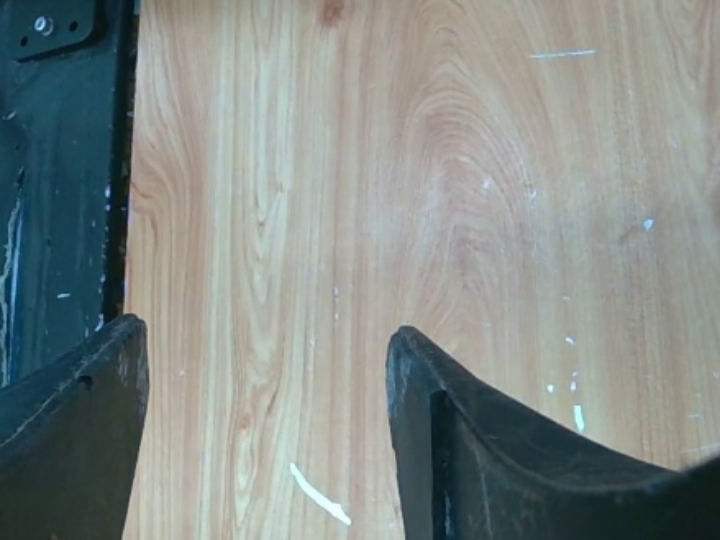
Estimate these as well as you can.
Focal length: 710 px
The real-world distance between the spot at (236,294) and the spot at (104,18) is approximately 18 cm.
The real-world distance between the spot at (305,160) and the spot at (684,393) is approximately 17 cm.
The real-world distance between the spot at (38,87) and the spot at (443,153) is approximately 25 cm.
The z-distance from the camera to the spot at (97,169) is 36 cm.
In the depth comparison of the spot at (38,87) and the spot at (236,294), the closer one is the spot at (236,294).
